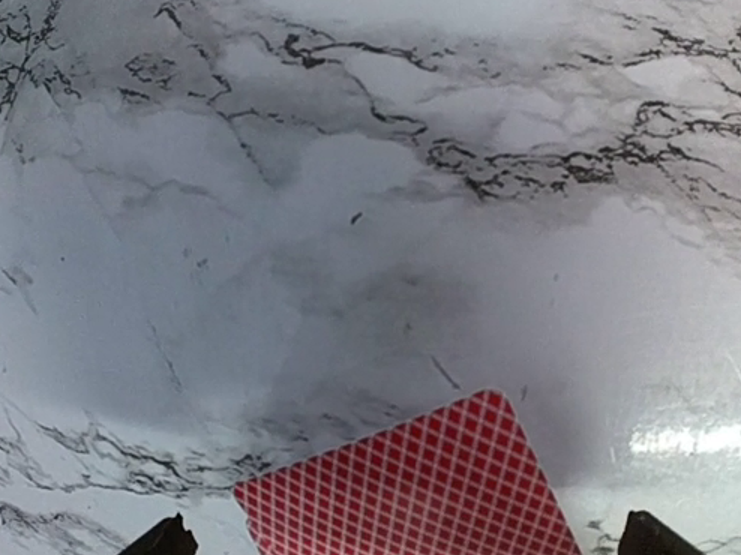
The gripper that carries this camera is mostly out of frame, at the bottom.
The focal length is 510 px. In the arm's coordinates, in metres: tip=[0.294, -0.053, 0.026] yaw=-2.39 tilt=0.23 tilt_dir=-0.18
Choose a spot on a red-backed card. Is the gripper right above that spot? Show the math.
Red-backed card: pixel (419, 531)
Where the gripper would land: (410, 527)
Error right in the image ~ 0.001 m
Error up in the image ~ -0.001 m
Image right, in the arm's axes = (cos(yaw), sin(yaw)) = (cos(-2.39), sin(-2.39)) = (-0.731, -0.683)
Image up, in the arm's axes = (-sin(yaw), cos(yaw)) = (0.683, -0.731)
Move = error right * image right + error up * image up = 0.001 * (-0.731, -0.683) + (-0.001) * (0.683, -0.731) = (-0.001, 0.000) m
Goal = tip + move = (0.294, -0.053) + (-0.001, 0.000) = (0.293, -0.053) m
Distance to move = sqrt((-0.001)**2 + 0.000**2) = 0.001 m
Lined up (within 0.02 m)? 0.001 < 0.02, so yes
